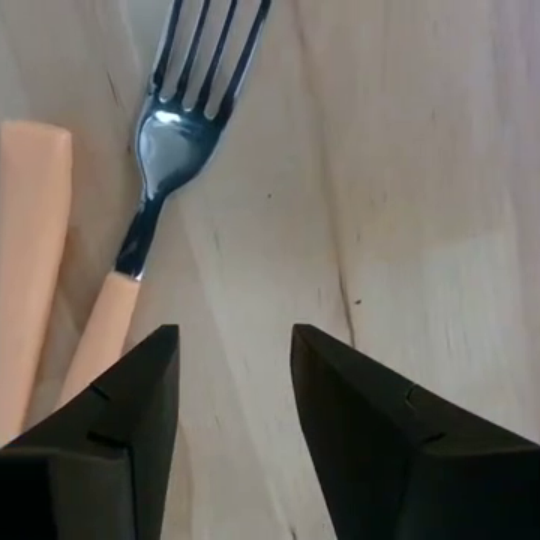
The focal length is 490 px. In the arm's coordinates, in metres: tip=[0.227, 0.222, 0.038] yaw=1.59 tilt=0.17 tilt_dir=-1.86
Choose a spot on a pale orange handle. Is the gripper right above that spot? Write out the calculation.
Pale orange handle: at (33, 143)
Going straight down, the gripper lands at: (259, 289)
Offset right in the image ≈ -0.060 m
Offset up in the image ≈ 0.043 m
Image right, in the arm's axes = (cos(yaw), sin(yaw)) = (cos(1.59), sin(1.59)) = (-0.019, 1.000)
Image up, in the arm's axes = (-sin(yaw), cos(yaw)) = (-1.000, -0.019)
Move = offset right × image right + offset up × image up = -0.060 × (-0.019, 1.000) + 0.043 × (-1.000, -0.019) = (-0.042, -0.061) m
Goal = tip + move = (0.227, 0.222) + (-0.042, -0.061) = (0.185, 0.161) m
Length of the move = √((-0.042)² + (-0.061)²) = 0.074 m
Lined up (within 0.02 m)? 0.074 ≥ 0.02, so no
